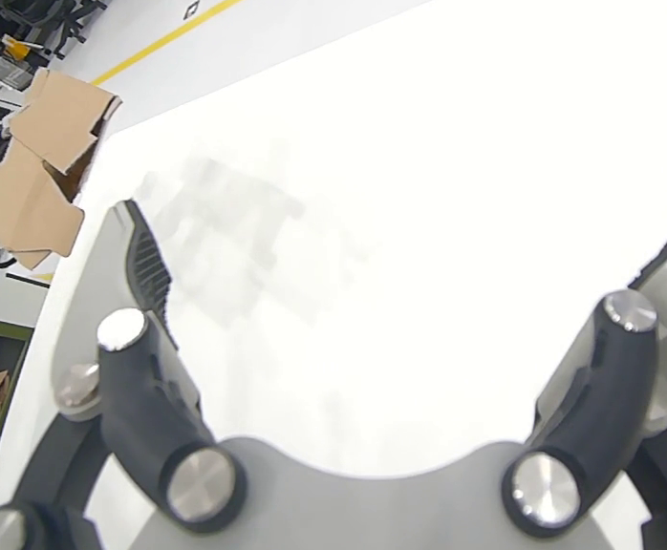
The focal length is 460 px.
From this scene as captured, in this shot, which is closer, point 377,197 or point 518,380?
point 518,380

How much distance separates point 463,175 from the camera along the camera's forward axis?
0.37 metres

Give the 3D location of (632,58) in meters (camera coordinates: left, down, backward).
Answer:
(-0.226, -0.160, -0.292)

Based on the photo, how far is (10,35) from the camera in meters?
3.41

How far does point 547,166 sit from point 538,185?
17mm

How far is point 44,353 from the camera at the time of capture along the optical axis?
732 millimetres

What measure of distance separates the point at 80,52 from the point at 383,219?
4.08 m

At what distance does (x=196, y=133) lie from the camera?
66.7cm

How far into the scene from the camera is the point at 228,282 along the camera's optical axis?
526 mm

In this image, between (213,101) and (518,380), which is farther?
(213,101)

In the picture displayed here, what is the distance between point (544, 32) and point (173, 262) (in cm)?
50.0

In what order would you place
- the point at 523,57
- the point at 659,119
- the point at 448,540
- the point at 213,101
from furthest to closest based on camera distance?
the point at 213,101 → the point at 523,57 → the point at 659,119 → the point at 448,540

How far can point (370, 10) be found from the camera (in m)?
1.50

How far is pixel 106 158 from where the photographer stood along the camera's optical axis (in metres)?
0.84

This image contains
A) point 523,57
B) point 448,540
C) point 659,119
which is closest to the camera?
point 448,540

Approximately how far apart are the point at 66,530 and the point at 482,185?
1.101 ft

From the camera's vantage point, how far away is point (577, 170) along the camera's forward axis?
307 millimetres

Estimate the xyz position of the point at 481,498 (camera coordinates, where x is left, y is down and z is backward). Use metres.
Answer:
(-0.019, 0.028, -0.062)

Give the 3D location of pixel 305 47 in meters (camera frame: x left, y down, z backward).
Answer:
(0.134, -0.889, -1.670)

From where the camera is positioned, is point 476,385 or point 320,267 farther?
point 320,267

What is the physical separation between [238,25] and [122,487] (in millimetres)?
2093

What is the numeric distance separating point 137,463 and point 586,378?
6.8cm

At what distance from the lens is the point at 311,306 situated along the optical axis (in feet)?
1.45
